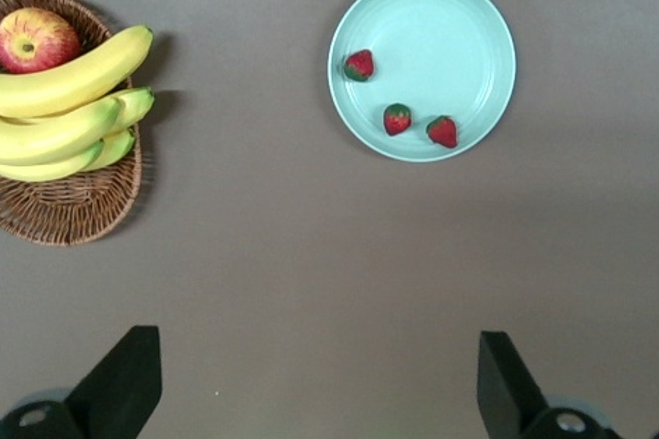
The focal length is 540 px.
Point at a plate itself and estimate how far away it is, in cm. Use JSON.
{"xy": [438, 39], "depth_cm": 59.1}
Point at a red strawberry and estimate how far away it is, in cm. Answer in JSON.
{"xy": [441, 129], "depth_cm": 58.3}
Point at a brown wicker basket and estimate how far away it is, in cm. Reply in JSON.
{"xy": [74, 210], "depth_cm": 62.3}
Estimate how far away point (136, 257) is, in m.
0.647
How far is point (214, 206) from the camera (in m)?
0.634
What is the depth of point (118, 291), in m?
0.655
